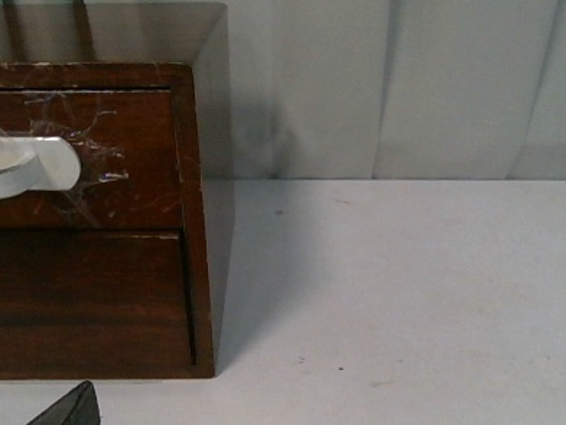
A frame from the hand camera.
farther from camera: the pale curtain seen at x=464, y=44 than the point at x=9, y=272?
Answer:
Yep.
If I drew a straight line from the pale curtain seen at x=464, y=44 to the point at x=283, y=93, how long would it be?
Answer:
My estimate is 187 mm.
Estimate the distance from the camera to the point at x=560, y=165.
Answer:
The depth is 666 mm.
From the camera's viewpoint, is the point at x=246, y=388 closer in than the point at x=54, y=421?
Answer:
Nope.
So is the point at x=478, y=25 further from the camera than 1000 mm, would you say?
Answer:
Nope.
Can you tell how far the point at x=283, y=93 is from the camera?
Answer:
The camera is 618 mm from the point at x=283, y=93.
